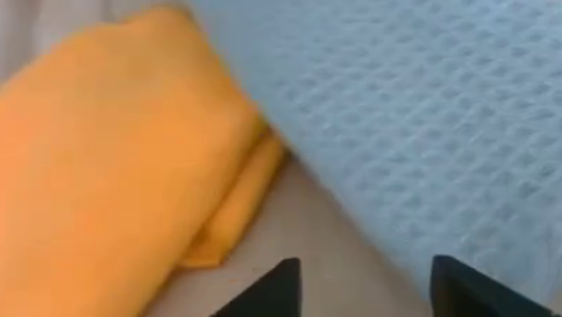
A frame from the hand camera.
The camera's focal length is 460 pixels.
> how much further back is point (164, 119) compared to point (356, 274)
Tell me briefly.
Approximately 31 millimeters.
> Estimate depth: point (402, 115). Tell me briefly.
152 millimeters.
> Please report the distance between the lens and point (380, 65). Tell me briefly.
165 millimeters from the camera.
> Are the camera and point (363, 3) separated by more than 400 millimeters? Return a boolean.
false
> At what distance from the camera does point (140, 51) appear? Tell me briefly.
Estimated at 216 millimeters.
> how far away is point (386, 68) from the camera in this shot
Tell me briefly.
Roughly 164 millimeters.
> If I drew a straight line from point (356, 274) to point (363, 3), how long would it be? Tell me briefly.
Around 105 millimeters.
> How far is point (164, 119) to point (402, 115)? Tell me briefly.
Around 94 millimeters, point to point.
